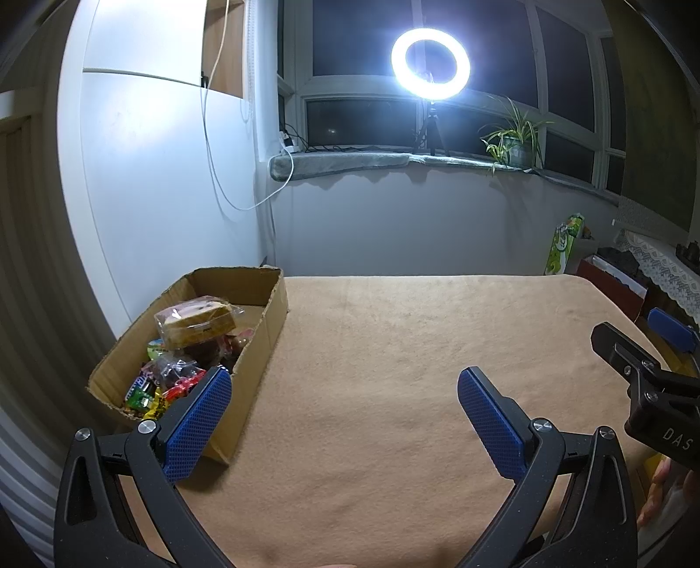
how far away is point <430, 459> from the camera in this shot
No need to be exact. approx. 7 inches
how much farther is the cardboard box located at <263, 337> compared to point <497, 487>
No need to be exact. approx. 5 inches
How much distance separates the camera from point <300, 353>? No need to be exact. approx. 12 inches
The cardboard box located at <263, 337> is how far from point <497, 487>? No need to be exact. approx. 11 inches
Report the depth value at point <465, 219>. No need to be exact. approx. 32 inches
